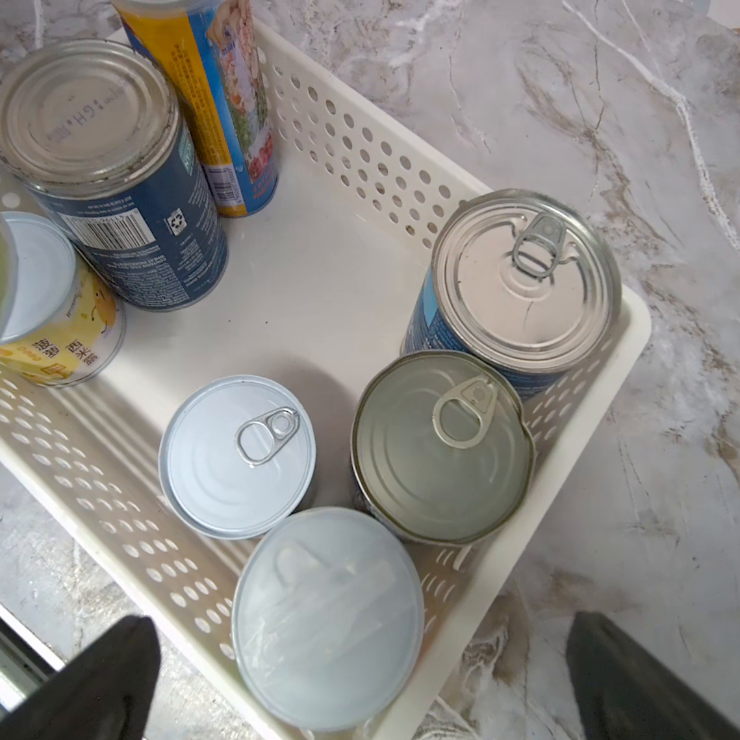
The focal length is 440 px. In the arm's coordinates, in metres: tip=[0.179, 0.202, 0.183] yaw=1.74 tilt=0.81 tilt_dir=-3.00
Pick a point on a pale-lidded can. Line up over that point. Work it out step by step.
Pale-lidded can: at (327, 616)
Going straight down, the gripper lands at: (362, 603)
Error right in the image ≈ -0.014 m
Error up in the image ≈ -0.005 m
Image right, in the arm's axes = (cos(yaw), sin(yaw)) = (cos(1.74), sin(1.74)) = (-0.168, 0.986)
Image up, in the arm's axes = (-sin(yaw), cos(yaw)) = (-0.986, -0.168)
Move = error right × image right + error up × image up = -0.014 × (-0.168, 0.986) + (-0.005) × (-0.986, -0.168) = (0.007, -0.013) m
Target = tip + move = (0.179, 0.202) + (0.007, -0.013) = (0.186, 0.189) m
Length of the move = √(0.007² + (-0.013)²) = 0.015 m
Lined up before the move (within 0.02 m)? 0.015 < 0.02, so yes
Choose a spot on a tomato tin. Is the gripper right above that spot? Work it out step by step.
Tomato tin: at (442, 444)
Going straight down, the gripper lands at: (362, 603)
Error right in the image ≈ 0.031 m
Error up in the image ≈ 0.055 m
Image right, in the arm's axes = (cos(yaw), sin(yaw)) = (cos(1.74), sin(1.74)) = (-0.168, 0.986)
Image up, in the arm's axes = (-sin(yaw), cos(yaw)) = (-0.986, -0.168)
Move = error right × image right + error up × image up = 0.031 × (-0.168, 0.986) + 0.055 × (-0.986, -0.168) = (-0.059, 0.021) m
Target = tip + move = (0.179, 0.202) + (-0.059, 0.021) = (0.120, 0.223) m
Length of the move = √((-0.059)² + 0.021²) = 0.063 m
Lined up (within 0.02 m)? 0.063 ≥ 0.02, so no
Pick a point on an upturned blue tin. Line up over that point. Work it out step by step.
Upturned blue tin: at (81, 114)
Going straight down, the gripper lands at: (362, 603)
Error right in the image ≈ -0.135 m
Error up in the image ≈ 0.196 m
Image right, in the arm's axes = (cos(yaw), sin(yaw)) = (cos(1.74), sin(1.74)) = (-0.168, 0.986)
Image up, in the arm's axes = (-sin(yaw), cos(yaw)) = (-0.986, -0.168)
Move = error right × image right + error up × image up = -0.135 × (-0.168, 0.986) + 0.196 × (-0.986, -0.168) = (-0.171, -0.166) m
Target = tip + move = (0.179, 0.202) + (-0.171, -0.166) = (0.008, 0.036) m
Length of the move = √((-0.171)² + (-0.166)²) = 0.238 m
Lined up before the move (within 0.02 m)? 0.238 ≥ 0.02, so no
